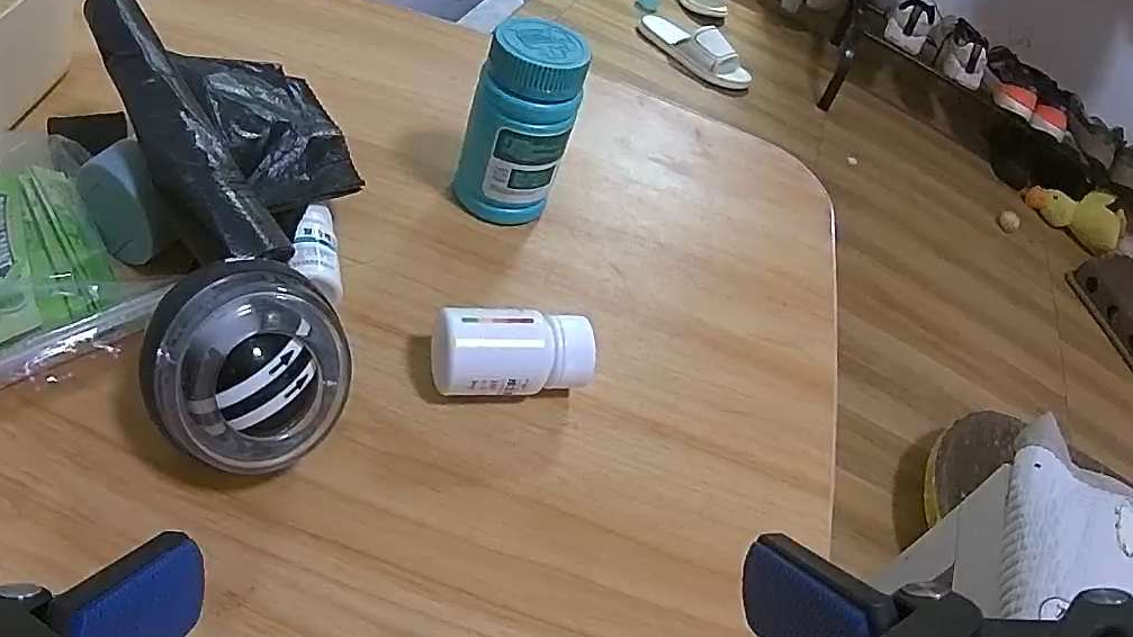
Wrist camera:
The distance from the camera to the white pill bottle located at (512, 352) is 31cm.
Out of the black bag roll located at (180, 122) and the gyro ball located at (248, 375), the one further from the camera is the black bag roll.
The segment joining the black bag roll located at (180, 122) and the teal bottle located at (523, 122) has a length of 14cm.
Along its longest axis, the white pill bottle located at (512, 352) measures 6cm.
To fit around the teal bottle located at (523, 122), the fingers should spread 5cm.
